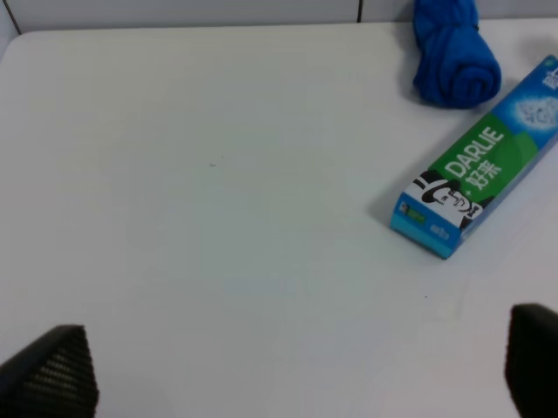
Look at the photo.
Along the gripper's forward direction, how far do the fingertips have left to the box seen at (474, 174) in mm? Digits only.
300

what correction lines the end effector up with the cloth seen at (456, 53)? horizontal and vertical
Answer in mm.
right 161, up 17

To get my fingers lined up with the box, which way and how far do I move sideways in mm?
right 151

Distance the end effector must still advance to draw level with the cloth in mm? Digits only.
416

